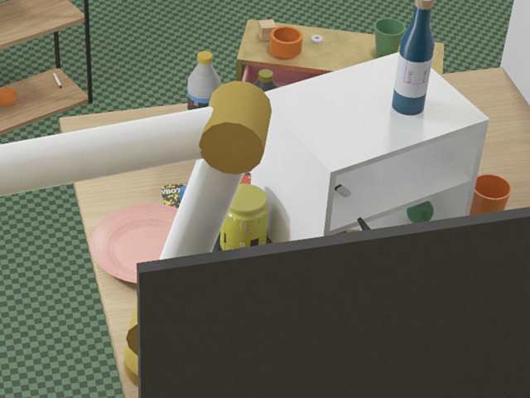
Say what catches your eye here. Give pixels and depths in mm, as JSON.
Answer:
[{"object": "bottle", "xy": [414, 62], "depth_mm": 2214}]

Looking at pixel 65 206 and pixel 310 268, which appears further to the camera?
pixel 65 206

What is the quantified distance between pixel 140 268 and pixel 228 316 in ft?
0.547

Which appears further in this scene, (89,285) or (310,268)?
(89,285)

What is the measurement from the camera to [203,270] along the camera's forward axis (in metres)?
1.723

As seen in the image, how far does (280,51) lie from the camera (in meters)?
3.585

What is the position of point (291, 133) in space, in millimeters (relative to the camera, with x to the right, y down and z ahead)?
(46, -115, 2238)

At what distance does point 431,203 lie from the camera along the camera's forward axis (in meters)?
2.468

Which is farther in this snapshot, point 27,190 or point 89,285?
point 89,285

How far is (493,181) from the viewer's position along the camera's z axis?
8.097ft

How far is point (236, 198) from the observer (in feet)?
7.689

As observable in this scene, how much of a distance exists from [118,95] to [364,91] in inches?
77.29

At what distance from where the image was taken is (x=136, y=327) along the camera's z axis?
6.762 feet

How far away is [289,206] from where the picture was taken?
233.1 cm

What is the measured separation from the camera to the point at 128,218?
2.452m

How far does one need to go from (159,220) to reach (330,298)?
27.82 inches

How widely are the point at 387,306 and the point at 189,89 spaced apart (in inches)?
34.61

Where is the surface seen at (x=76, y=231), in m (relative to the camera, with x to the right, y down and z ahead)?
(-0.545, 0.095, 3.660)
